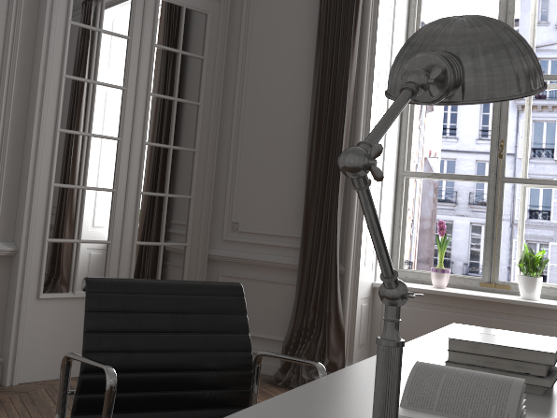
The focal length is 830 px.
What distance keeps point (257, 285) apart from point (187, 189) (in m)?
0.84

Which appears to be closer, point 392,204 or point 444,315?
point 444,315

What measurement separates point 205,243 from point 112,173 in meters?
0.99

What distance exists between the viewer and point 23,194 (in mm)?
4785

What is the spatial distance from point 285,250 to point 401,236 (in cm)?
101

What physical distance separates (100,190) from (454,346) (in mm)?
3460

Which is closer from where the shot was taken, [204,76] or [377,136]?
[377,136]

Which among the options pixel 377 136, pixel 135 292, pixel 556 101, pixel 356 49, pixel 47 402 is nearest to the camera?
pixel 377 136

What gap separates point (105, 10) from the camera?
16.9ft

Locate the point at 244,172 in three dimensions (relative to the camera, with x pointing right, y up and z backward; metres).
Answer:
(-0.25, 0.27, -5.99)

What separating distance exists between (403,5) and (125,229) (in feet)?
8.63

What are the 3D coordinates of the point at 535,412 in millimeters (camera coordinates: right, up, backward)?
(561, -442, -1877)

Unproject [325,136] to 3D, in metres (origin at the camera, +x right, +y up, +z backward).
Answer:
(0.32, 0.50, -5.65)

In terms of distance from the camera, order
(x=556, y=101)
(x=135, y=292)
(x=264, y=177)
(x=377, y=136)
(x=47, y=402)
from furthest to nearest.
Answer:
(x=556, y=101) → (x=264, y=177) → (x=47, y=402) → (x=135, y=292) → (x=377, y=136)

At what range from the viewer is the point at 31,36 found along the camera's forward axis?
189 inches

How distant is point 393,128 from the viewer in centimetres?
607

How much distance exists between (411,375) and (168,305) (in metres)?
0.76

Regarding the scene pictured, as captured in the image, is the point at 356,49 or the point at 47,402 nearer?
the point at 47,402

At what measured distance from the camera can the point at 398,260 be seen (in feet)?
20.3

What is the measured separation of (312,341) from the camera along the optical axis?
18.3ft

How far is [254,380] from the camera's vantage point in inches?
94.1

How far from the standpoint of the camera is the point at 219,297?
235 centimetres

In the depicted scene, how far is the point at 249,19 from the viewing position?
19.7 ft
